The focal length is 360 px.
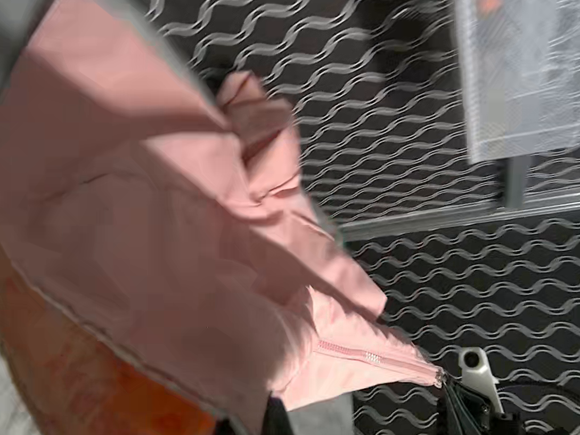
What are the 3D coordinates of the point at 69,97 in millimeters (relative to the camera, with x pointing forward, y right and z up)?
(280, -186, 94)

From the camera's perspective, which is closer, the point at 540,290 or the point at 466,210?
the point at 540,290

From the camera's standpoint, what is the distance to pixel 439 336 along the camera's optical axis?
0.862m

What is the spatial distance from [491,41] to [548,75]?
0.081m

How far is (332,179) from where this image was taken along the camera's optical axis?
0.794 meters

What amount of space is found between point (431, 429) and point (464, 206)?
18.96 inches

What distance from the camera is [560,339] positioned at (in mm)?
775

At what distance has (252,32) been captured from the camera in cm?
46.2

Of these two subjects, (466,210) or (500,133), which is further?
(466,210)

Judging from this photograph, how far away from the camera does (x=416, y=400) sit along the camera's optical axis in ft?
2.725

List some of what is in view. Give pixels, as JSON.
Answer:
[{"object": "pink zipper strip", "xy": [364, 355]}]

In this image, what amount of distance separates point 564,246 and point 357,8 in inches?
27.61

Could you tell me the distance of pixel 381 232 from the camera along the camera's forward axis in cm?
99.0

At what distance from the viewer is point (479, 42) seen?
12.68 inches

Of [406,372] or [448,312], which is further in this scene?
[448,312]

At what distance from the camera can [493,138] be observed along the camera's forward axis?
453mm

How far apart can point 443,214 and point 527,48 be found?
0.644 meters

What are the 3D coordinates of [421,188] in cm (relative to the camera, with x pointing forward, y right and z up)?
(84.6, 29.6, 6.4)
